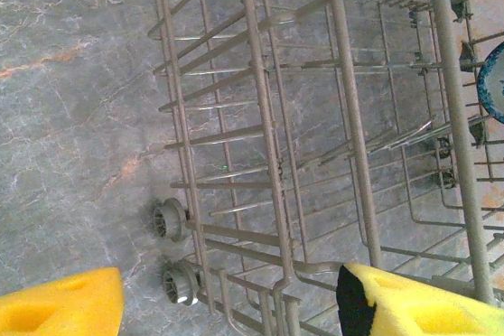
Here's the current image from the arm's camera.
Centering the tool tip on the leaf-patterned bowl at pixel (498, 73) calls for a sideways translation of 29.6 centimeters to the right.
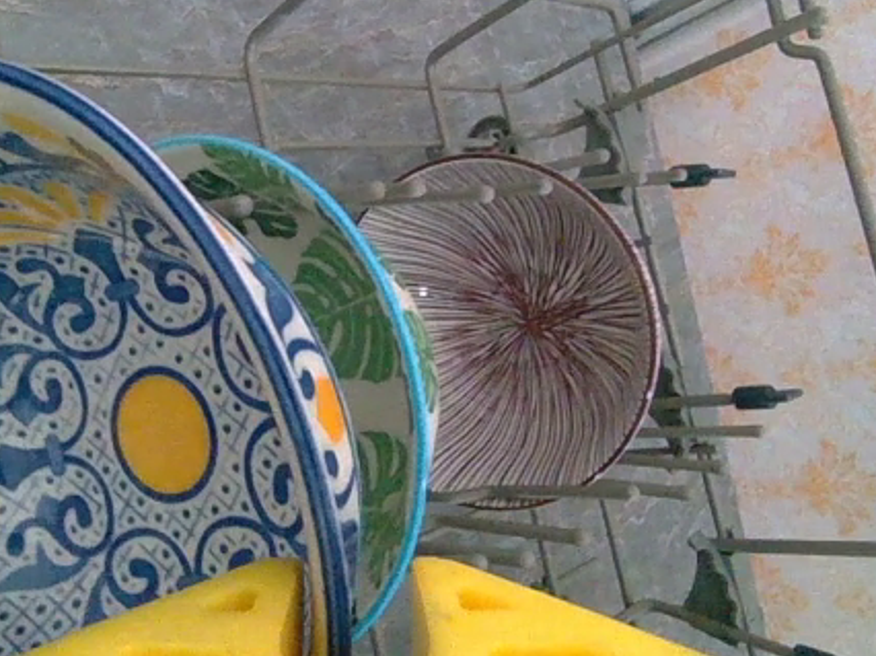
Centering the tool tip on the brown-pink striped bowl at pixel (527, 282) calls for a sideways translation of 5.9 centimeters to the right.
